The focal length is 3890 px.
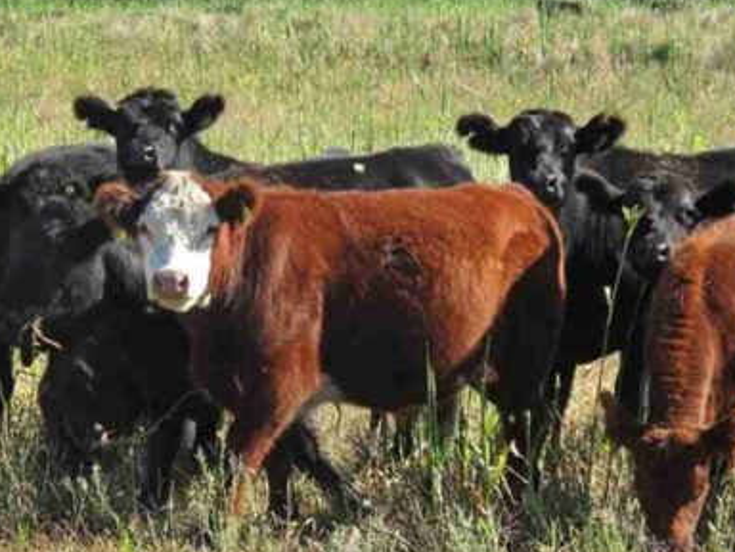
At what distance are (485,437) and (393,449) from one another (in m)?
2.28

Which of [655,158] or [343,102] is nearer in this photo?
[655,158]

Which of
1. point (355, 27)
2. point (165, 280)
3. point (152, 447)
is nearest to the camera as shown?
point (165, 280)

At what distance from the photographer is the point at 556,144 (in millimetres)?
19384

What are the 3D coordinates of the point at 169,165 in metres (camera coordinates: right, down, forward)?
(-1.09, -0.61, 21.41)

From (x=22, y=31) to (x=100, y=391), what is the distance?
45.5 metres

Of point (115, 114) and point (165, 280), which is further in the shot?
point (115, 114)

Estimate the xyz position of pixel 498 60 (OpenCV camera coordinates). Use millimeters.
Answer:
(1743, -2862, 51786)

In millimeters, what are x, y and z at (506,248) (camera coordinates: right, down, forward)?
(545, -109, 15292)

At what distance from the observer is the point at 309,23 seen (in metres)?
60.6

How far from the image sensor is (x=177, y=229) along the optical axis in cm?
1363

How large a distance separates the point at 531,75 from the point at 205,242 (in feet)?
118

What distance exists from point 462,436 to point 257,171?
338 cm

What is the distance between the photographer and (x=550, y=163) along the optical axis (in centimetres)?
1910

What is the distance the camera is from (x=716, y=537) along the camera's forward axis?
12.5 m

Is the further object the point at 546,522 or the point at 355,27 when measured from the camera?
the point at 355,27

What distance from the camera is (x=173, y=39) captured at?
58.4 metres

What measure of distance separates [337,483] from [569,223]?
12.0ft

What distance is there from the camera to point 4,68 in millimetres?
51744

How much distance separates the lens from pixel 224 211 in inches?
547

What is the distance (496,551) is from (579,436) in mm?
4965

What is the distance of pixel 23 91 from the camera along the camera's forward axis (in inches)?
1895

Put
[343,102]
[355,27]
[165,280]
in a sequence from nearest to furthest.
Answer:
[165,280] < [343,102] < [355,27]
